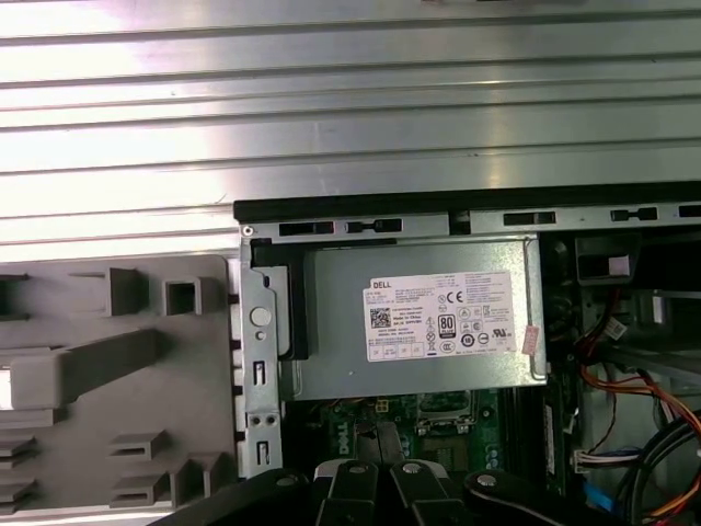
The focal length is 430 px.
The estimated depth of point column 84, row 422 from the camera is 0.367 metres.
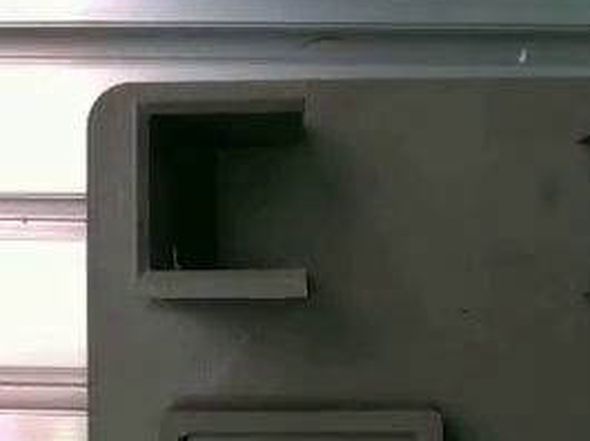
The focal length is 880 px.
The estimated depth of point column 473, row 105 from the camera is 0.197 metres.
